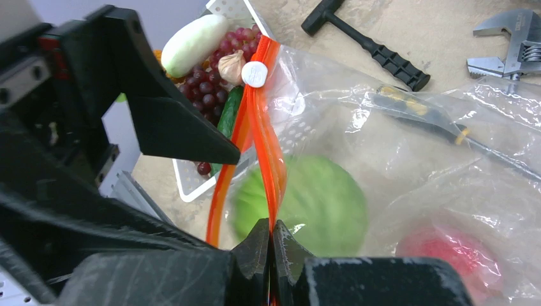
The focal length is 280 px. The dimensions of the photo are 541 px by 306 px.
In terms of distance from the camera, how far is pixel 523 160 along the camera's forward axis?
243mm

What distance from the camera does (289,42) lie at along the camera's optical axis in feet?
1.457

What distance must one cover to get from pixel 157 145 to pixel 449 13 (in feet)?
1.133

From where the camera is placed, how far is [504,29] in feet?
0.892

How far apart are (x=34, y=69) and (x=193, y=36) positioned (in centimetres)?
34.4

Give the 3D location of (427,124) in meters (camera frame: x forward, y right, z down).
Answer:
(0.293, 0.162, -0.034)

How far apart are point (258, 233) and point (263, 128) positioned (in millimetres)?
65

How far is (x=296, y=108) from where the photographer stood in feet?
1.086

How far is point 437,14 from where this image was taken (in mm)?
321

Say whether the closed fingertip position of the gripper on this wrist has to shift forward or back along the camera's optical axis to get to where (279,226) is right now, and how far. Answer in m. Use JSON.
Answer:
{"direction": "back", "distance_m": 0.024}

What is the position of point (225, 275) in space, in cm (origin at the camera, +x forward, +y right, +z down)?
(3.2, -0.6, 1.4)

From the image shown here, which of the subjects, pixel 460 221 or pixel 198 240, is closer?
pixel 198 240

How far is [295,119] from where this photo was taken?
330 mm

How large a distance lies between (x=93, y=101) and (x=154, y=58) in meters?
0.047

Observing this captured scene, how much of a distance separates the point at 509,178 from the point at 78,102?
0.333 metres

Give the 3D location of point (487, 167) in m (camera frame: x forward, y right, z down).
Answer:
(0.257, 0.200, 0.011)

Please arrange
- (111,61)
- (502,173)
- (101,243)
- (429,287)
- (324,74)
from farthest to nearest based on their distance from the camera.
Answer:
(324,74) → (502,173) → (111,61) → (101,243) → (429,287)

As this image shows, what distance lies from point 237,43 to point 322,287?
17.87 inches

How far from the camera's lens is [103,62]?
6.06 inches

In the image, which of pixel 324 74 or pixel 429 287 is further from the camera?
pixel 324 74

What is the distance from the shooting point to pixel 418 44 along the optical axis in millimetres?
326

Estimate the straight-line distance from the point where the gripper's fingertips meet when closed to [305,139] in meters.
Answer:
0.196

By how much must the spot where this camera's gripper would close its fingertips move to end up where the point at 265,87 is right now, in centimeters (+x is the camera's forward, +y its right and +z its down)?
(3.2, -0.4, -8.1)

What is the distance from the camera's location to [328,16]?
15.50 inches

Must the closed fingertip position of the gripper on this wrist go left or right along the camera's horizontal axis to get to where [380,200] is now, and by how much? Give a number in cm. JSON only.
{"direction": "right", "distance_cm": 11.4}

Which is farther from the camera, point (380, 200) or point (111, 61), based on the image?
point (380, 200)

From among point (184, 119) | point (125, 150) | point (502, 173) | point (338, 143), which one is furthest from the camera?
point (125, 150)
